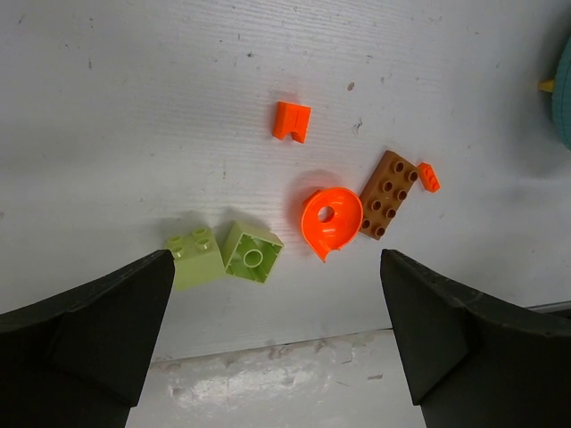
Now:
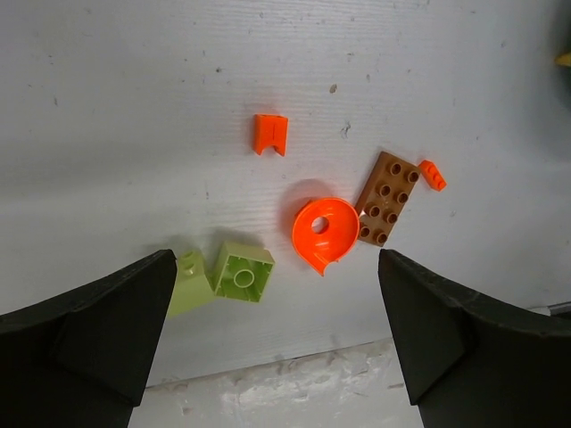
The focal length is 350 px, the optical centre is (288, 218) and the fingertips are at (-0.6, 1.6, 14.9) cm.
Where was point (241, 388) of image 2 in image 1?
[232, 371]
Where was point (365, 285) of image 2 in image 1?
[361, 276]
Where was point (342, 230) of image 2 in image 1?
[346, 220]
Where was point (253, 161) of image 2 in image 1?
[270, 146]
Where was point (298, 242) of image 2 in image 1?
[306, 227]
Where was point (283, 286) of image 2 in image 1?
[284, 271]
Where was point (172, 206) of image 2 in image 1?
[189, 182]
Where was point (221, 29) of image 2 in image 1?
[257, 17]
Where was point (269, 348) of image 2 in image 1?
[264, 332]
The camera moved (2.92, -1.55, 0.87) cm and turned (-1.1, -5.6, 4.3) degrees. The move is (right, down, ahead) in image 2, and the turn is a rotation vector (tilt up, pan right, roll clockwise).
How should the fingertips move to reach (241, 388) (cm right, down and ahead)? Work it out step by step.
Match in image 1: (232, 371)
Lens distortion: small
Without the rotation = (232, 371) rotated by (1.1, 5.6, -4.3) degrees = (278, 364)
Parallax in x = 278 − 241 = 37 px
Pixels from centre = 278 − 288 = -10 px
Depth = (focal length × move right − pixels from centre × move ahead) / parallax = (350 × 2.92 − (-10) × 0.87) / 37 = (1022 − (-8.7)) / 37 = 1030.7 / 37 = 27.9 cm
Right of the camera = (x − centre x) × depth / focal length = (241 − 288) × 27.9 / 350 = -3.7 cm
Down from the camera = (y − centre y) × depth / focal length = (388 − 218) × 27.9 / 350 = 13.6 cm
Offset = (right, down, depth) − fingertips = (-3.7, 13.6, 27.9) − (-0.6, 1.6, 14.9) = (-3.1, 12.0, 13.0) cm
Between the fingers? no
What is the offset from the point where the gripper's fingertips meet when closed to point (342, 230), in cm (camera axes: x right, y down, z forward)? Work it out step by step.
Match in image 1: (346, 220)
Lens distortion: small
Without the rotation = (346, 220) rotated by (1.1, 5.6, -4.3) degrees = (382, 208)
Parallax in x = 382 − 342 = 40 px
Pixels from centre = 382 − 288 = 94 px
Depth = (focal length × move right − pixels from centre × move ahead) / parallax = (350 × 2.92 − 94 × 0.87) / 40 = (1022 − 81.78) / 40 = 940.22 / 40 = 23.5 cm
Right of the camera = (x − centre x) × depth / focal length = (342 − 288) × 23.5 / 350 = 3.6 cm
Down from the camera = (y − centre y) × depth / focal length = (230 − 218) × 23.5 / 350 = 0.8 cm
Offset = (right, down, depth) − fingertips = (3.6, 0.8, 23.5) − (-0.6, 1.6, 14.9) = (4.2, -0.8, 8.6) cm
Between the fingers? no
